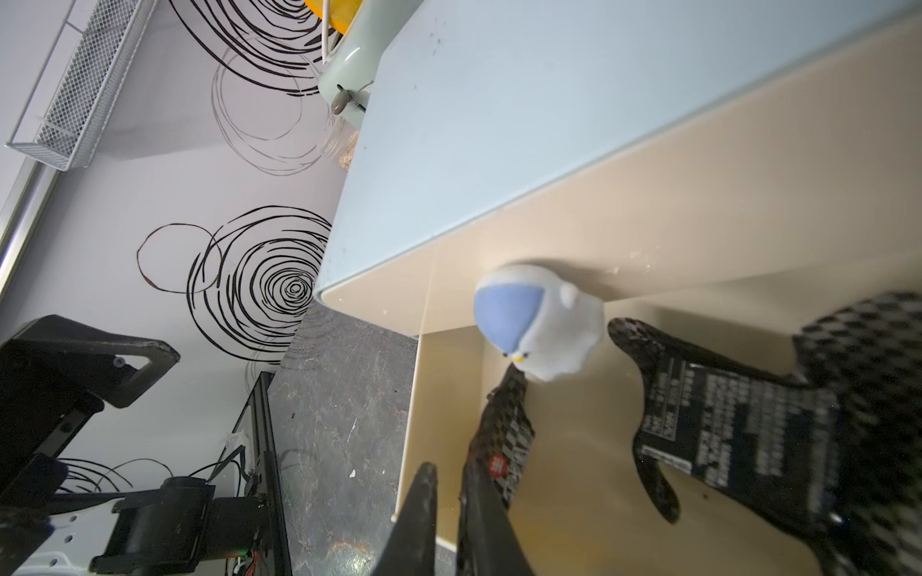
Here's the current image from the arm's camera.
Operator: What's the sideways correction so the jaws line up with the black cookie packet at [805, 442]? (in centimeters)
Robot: About 9.0 cm to the right, I think.
